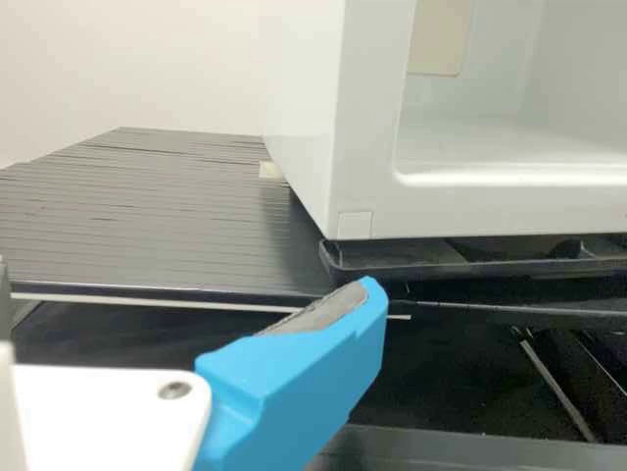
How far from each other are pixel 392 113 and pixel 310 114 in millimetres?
64

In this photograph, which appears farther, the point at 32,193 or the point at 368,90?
the point at 32,193

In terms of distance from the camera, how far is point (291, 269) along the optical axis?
316mm

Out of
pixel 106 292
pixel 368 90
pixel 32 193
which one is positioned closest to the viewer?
pixel 368 90

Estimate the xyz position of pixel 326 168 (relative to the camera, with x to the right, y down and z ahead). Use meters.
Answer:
(0.007, -0.036, 0.239)

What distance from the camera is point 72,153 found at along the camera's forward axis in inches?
24.66

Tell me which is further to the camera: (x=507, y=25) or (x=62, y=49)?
(x=62, y=49)

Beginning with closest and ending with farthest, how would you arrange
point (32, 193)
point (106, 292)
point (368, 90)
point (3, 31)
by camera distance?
1. point (368, 90)
2. point (106, 292)
3. point (32, 193)
4. point (3, 31)

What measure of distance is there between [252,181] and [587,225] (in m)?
0.37

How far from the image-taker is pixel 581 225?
0.900 ft

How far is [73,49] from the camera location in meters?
0.75

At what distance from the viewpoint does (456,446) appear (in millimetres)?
174

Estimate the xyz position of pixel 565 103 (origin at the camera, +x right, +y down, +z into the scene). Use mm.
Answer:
(262, -136, 461)

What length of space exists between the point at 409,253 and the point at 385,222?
0.03 metres

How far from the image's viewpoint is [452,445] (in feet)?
0.57

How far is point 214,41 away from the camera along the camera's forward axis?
737 millimetres

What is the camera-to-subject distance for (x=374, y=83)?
21.9cm

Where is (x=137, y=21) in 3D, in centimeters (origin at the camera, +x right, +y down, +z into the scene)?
(-28.8, -35.1, 72.9)

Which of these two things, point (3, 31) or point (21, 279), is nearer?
point (21, 279)

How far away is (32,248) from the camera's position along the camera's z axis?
32.8cm

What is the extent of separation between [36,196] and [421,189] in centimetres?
38.9

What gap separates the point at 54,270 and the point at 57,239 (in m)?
0.06

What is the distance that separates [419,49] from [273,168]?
23.0 centimetres
